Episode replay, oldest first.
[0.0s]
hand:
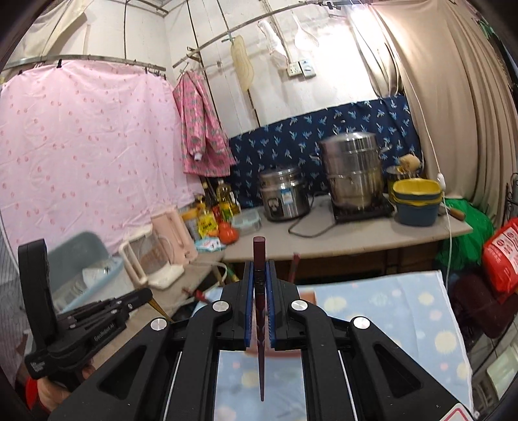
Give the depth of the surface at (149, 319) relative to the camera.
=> 49.7 cm
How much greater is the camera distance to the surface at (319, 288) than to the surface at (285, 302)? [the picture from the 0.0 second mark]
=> 47.2 cm
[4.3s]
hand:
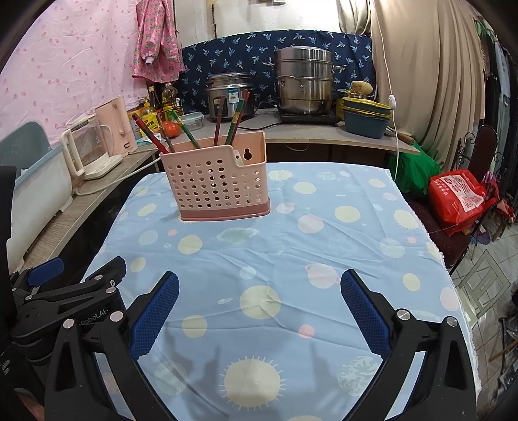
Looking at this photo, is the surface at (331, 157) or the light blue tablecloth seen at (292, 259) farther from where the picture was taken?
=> The surface at (331, 157)
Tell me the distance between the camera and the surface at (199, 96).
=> 111.1 cm
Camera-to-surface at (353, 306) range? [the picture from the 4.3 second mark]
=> 8.6 cm
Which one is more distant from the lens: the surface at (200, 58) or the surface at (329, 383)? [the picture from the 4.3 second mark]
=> The surface at (200, 58)
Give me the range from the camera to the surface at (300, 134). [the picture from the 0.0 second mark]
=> 109.5 cm
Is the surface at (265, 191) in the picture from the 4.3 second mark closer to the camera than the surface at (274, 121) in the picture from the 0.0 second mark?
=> Yes
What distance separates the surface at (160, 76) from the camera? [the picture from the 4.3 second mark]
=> 90.9 cm
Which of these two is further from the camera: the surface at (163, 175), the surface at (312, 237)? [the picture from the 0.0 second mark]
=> The surface at (163, 175)
